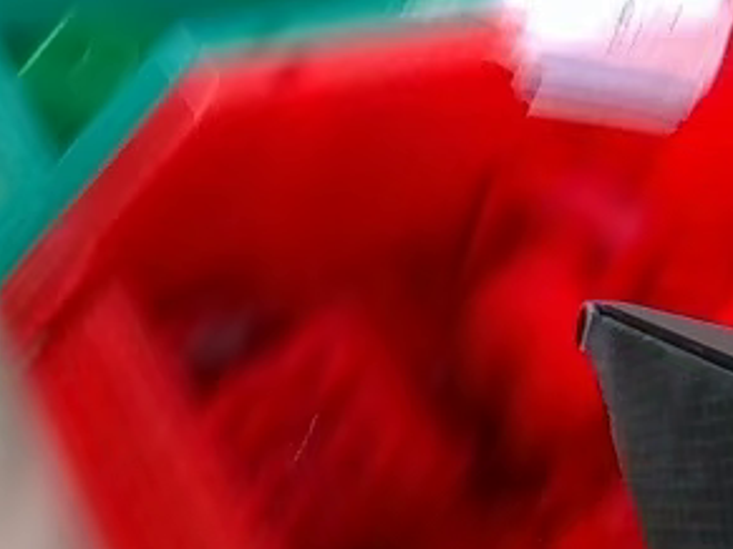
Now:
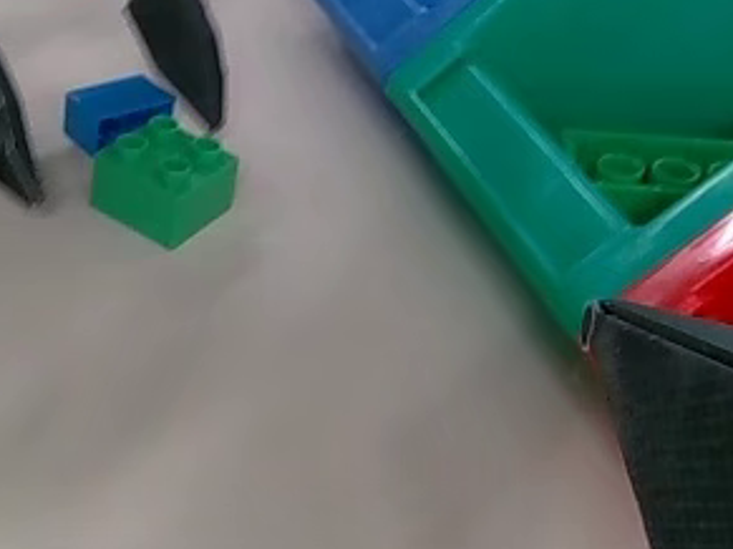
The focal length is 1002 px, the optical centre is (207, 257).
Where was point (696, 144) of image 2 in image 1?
hidden
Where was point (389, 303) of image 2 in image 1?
out of view
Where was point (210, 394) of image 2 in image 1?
out of view
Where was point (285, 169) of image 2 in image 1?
out of view
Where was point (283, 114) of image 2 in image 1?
out of view
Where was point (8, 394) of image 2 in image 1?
out of view
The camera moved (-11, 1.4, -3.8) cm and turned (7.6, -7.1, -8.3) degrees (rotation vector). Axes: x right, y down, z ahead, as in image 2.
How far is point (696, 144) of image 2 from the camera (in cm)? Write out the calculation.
In image 1: hidden, so can't triangulate
Depth ~ 29.9 cm
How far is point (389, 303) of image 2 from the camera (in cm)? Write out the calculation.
In image 1: out of view, so can't triangulate
Depth ~ 28.0 cm
